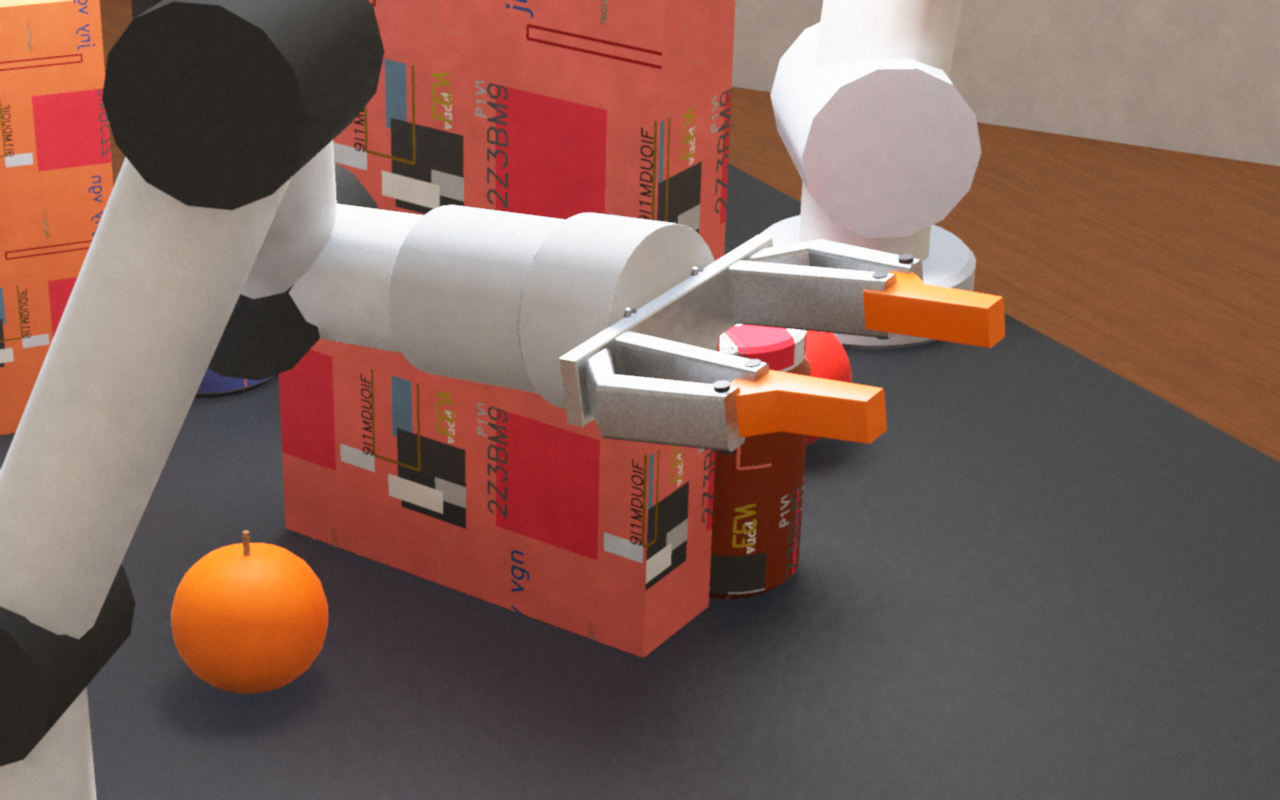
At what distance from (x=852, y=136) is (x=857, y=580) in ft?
0.911

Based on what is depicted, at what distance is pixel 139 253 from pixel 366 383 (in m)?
0.344

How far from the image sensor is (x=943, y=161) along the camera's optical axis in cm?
120.2

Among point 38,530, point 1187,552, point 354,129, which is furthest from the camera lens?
point 1187,552

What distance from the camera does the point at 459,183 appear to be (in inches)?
35.99

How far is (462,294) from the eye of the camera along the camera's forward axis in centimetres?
67.9

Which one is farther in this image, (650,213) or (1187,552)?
(1187,552)

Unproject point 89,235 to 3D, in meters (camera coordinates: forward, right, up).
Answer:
(1.095, -0.258, 0.077)

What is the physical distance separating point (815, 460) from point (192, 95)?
559 millimetres

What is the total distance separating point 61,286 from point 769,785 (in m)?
0.440

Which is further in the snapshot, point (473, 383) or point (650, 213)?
point (473, 383)

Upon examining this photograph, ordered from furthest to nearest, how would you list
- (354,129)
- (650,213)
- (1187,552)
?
(1187,552), (354,129), (650,213)

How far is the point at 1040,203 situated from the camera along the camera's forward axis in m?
4.090

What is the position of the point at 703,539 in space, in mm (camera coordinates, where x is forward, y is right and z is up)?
(967, 26, -58)

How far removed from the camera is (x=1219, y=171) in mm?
4267

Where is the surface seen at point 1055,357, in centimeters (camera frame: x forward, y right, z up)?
(123.3, 21.9, 2.2)

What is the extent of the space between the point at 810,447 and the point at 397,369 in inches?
9.68

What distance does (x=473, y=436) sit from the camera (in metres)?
0.957

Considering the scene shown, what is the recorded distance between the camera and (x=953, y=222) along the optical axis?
399.4 centimetres

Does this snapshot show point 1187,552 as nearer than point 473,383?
No

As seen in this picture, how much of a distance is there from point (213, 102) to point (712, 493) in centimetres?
40.3

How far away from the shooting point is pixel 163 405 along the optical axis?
66.8cm

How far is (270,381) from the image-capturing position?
118.0cm
